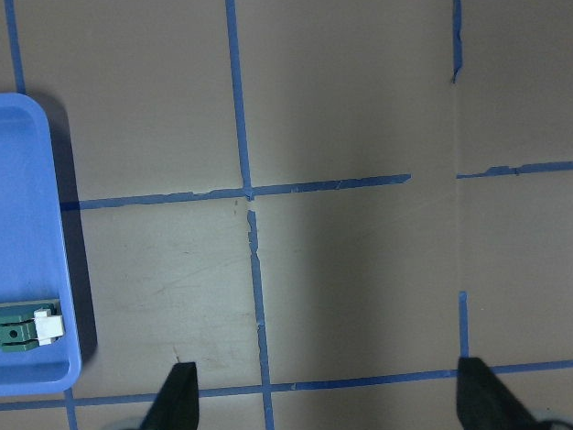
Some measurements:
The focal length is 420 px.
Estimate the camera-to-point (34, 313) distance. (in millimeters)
462
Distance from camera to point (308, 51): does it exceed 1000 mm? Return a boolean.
false
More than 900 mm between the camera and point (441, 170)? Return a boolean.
false
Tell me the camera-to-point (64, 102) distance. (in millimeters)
473
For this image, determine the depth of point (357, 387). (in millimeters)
513
